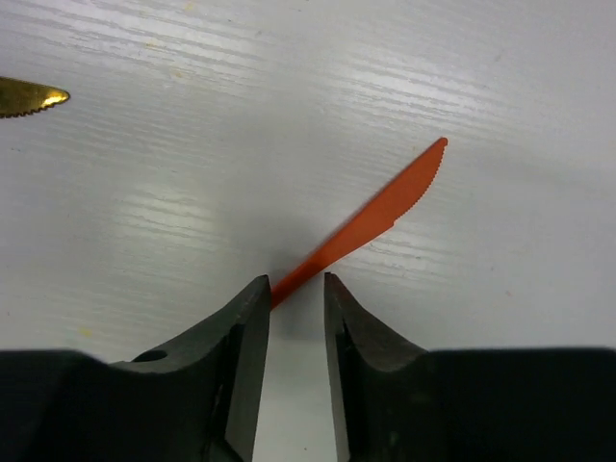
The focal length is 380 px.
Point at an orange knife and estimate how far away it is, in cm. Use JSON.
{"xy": [405, 190], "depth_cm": 14.9}
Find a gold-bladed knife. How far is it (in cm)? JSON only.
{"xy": [22, 98], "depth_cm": 12.5}
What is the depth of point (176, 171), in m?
0.139
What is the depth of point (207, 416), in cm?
6.1
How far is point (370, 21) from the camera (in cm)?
12.9
